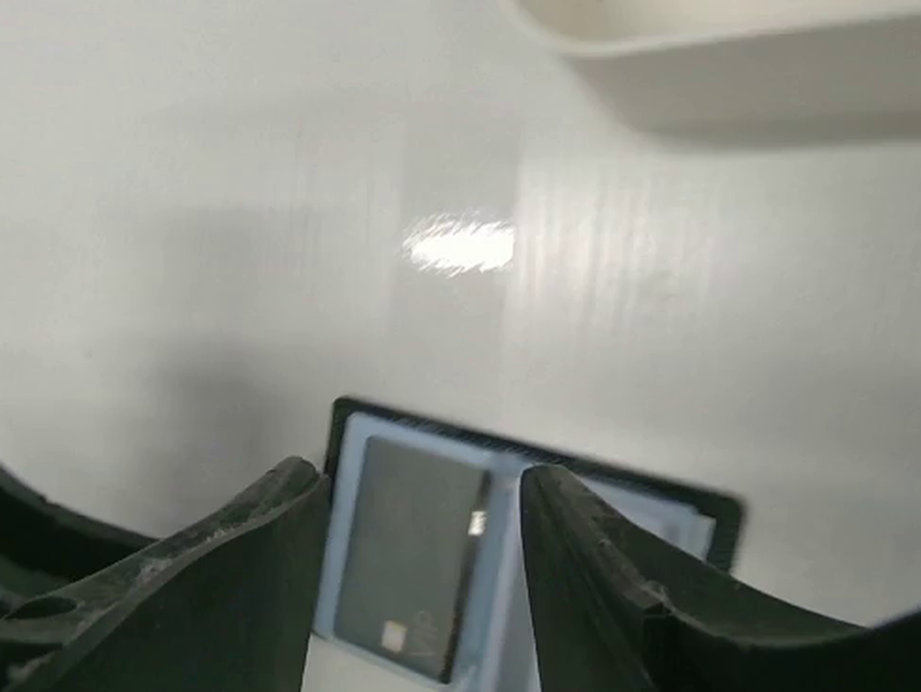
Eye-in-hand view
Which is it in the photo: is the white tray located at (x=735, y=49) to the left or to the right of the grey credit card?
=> right
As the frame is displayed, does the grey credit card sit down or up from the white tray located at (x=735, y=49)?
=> down
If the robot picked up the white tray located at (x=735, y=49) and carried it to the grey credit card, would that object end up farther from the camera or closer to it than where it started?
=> farther
